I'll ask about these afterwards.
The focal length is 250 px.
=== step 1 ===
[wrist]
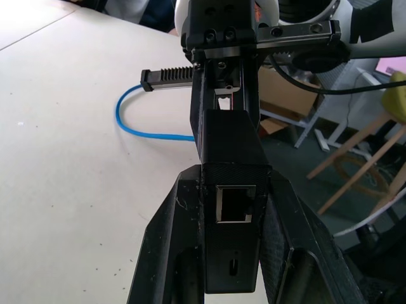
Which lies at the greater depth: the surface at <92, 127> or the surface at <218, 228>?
surface at <92, 127>
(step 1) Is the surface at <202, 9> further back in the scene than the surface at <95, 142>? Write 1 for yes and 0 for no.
0
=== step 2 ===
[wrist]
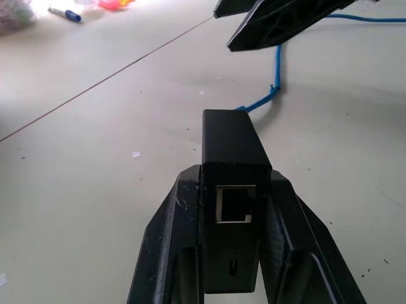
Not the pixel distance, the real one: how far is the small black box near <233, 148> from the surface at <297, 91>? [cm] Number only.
16.8
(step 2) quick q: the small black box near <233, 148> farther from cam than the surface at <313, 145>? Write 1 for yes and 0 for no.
0
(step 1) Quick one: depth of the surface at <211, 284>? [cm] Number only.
8.8
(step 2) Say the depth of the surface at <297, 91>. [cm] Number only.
22.2
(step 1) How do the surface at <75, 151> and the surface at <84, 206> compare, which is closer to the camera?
surface at <84, 206>
